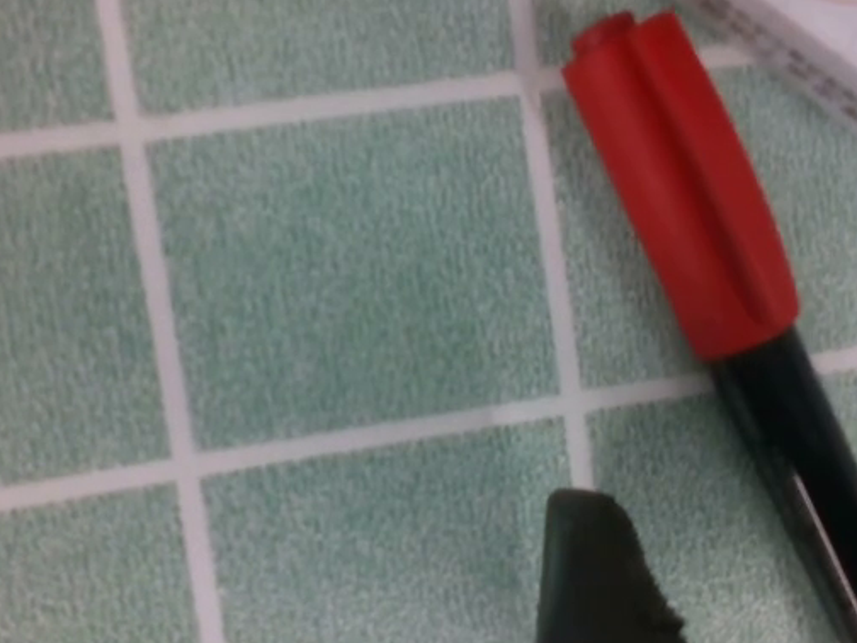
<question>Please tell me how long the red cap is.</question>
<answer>3.9 centimetres.</answer>
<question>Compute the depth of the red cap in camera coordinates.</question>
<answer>11.1 centimetres.</answer>
